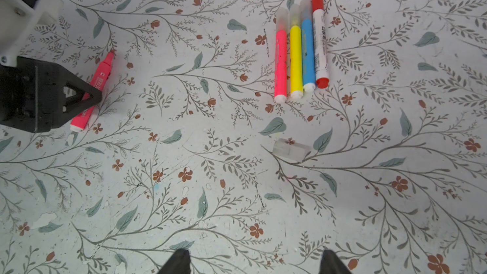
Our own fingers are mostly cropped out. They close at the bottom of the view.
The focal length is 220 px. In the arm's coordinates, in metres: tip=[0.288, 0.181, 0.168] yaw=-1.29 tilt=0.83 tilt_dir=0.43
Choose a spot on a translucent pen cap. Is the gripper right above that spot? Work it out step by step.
Translucent pen cap: at (282, 12)
Going straight down, the gripper lands at: (274, 238)
Gap right in the image ≈ 0.021 m
Gap up in the image ≈ 0.278 m
Image right, in the arm's axes = (cos(yaw), sin(yaw)) = (cos(-1.29), sin(-1.29)) = (0.277, -0.961)
Image up, in the arm's axes = (-sin(yaw), cos(yaw)) = (0.961, 0.277)
Move = gap right * image right + gap up * image up = 0.021 * (0.277, -0.961) + 0.278 * (0.961, 0.277) = (0.273, 0.057) m
Target = tip + move = (0.288, 0.181) + (0.273, 0.057) = (0.561, 0.238) m
Length of the move = sqrt(0.273^2 + 0.057^2) = 0.279 m
Lined up (within 0.02 m)? 0.279 >= 0.02, so no
